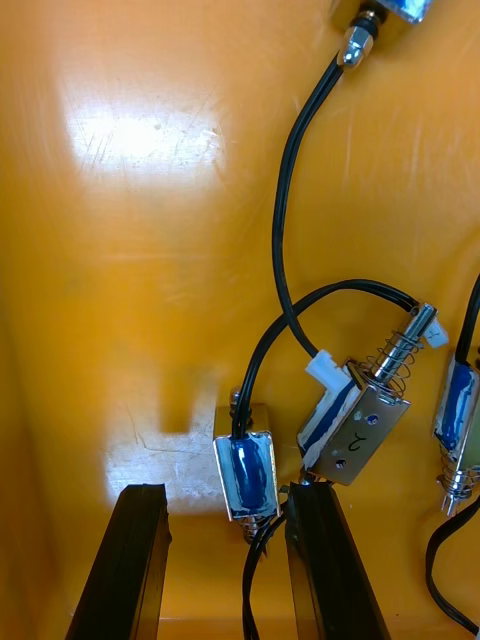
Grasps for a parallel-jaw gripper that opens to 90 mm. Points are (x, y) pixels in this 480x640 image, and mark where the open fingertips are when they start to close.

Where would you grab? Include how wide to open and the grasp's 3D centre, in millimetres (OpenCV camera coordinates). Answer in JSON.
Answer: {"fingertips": [[199, 319], [398, 279]], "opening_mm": 49, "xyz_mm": [16, -2, 96]}

